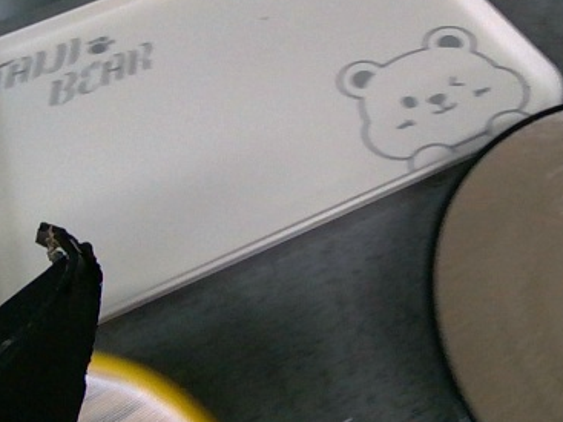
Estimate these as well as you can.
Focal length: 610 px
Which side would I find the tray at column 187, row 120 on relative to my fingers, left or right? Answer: Left
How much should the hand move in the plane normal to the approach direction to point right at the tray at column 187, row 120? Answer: Left: 8.0cm; down: 13.8cm
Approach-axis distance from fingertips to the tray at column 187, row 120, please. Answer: Approx. 30.0cm
